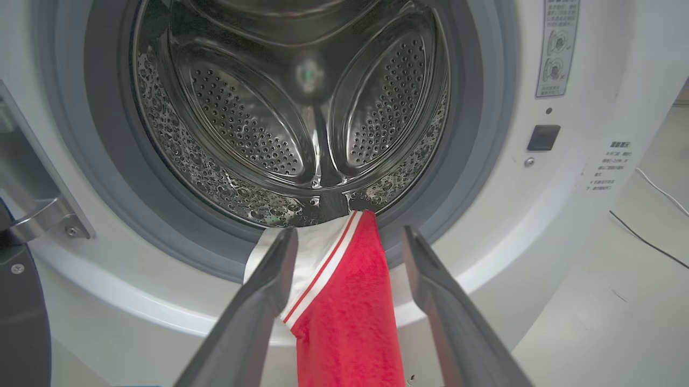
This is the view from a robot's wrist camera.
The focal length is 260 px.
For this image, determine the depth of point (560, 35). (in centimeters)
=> 16.7 cm.
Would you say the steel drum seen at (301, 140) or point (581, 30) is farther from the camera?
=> The steel drum seen at (301, 140).
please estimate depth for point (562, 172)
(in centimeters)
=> 22.7 cm.
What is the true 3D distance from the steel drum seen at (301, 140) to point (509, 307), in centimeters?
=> 47.2 cm.
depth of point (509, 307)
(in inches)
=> 12.3 in.
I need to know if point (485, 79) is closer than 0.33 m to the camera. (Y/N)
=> Y.
